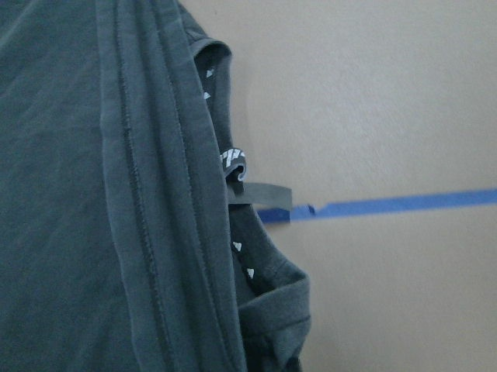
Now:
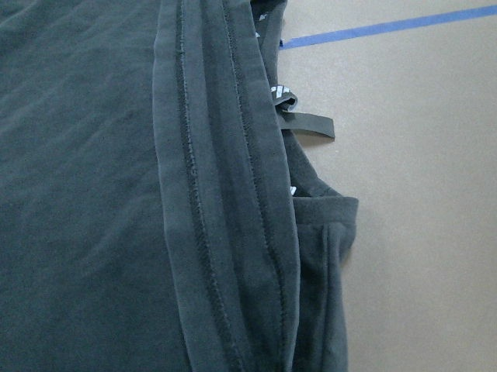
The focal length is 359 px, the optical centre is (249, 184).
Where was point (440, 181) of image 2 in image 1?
out of view
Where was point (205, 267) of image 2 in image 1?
out of view
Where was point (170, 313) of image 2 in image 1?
out of view
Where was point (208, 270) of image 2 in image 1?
out of view
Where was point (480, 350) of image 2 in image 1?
out of view
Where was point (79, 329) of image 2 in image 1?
out of view
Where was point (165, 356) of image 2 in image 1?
out of view
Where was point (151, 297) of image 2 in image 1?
out of view
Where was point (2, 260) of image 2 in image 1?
out of view
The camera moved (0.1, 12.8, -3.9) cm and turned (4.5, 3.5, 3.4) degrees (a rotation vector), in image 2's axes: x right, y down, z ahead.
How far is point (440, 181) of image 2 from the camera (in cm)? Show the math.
Match in image 1: out of view, so can't triangulate
Depth by eye ≈ 20.3 cm
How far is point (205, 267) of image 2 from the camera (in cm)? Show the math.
Match in image 1: out of view, so can't triangulate
Depth by eye ≈ 17.4 cm
